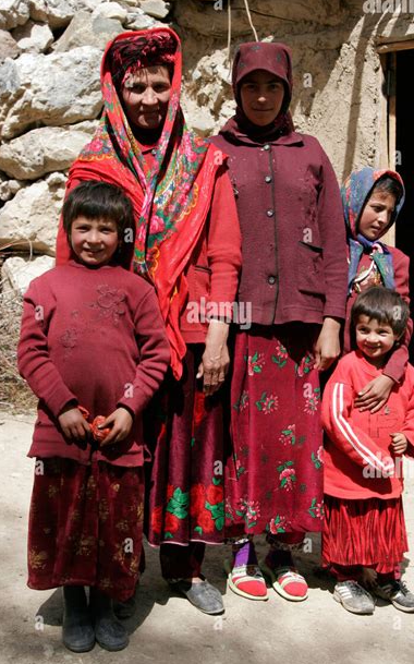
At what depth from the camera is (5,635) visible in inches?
93.3

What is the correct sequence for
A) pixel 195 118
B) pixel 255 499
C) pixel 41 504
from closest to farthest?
pixel 41 504
pixel 255 499
pixel 195 118

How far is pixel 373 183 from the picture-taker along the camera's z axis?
269 centimetres

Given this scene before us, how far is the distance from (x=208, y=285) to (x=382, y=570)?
1209 mm

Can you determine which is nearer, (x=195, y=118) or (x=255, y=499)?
(x=255, y=499)

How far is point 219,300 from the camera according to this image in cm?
245

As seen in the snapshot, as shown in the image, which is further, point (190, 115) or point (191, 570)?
point (190, 115)

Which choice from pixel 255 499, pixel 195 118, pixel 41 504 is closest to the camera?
pixel 41 504

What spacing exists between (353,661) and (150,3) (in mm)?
4977

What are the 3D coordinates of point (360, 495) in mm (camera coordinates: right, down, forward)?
(539, 575, 2627)

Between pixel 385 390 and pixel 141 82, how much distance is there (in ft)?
4.34

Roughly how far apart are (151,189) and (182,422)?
0.76 metres

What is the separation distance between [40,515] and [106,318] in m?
0.61

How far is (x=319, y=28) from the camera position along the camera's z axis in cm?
503

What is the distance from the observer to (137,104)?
243 cm

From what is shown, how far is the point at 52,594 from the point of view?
8.71 ft

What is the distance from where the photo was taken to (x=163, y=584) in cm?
280

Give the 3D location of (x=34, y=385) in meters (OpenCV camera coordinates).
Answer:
(-0.50, 0.15, 2.18)

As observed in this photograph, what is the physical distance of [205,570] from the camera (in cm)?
298

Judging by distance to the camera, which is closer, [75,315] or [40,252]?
[75,315]

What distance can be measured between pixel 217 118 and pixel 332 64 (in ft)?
3.08

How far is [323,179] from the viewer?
2661 millimetres

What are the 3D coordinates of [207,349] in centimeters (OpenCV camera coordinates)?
(0, 6, 245)
